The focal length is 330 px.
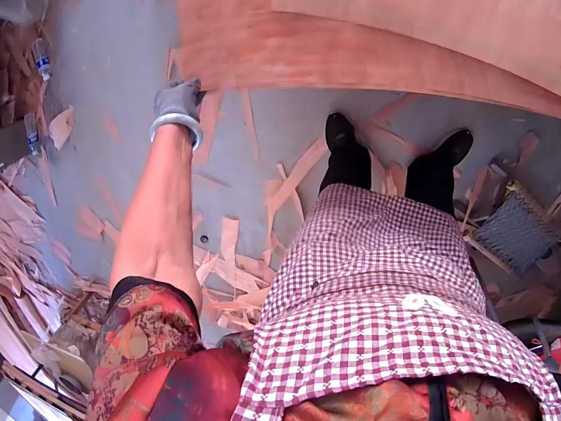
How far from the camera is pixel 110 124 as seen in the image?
1.312m

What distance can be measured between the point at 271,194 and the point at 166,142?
86.3cm

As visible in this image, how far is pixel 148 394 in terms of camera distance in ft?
0.459

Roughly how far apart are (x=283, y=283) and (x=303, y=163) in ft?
2.295

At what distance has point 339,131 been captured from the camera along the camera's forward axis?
1046 mm

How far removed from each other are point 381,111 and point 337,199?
55.5 cm

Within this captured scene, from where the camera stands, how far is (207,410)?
0.153 m

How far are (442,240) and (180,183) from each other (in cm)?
47.7

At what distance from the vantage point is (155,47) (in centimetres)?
109.8

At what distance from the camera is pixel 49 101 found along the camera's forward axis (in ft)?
4.274

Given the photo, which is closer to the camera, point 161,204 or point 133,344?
point 133,344

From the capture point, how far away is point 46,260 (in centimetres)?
199.7

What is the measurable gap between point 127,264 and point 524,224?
3.451 ft

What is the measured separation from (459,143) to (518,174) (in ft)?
0.957

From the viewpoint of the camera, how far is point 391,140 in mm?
1051

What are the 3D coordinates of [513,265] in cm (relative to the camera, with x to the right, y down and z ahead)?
(79.3, 17.9, 89.1)

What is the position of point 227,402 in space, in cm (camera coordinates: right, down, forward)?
(-3.5, 11.0, 16.4)

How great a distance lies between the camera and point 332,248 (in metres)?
0.533

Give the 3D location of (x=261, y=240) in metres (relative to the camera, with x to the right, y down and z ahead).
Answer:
(-0.077, 0.124, 1.332)
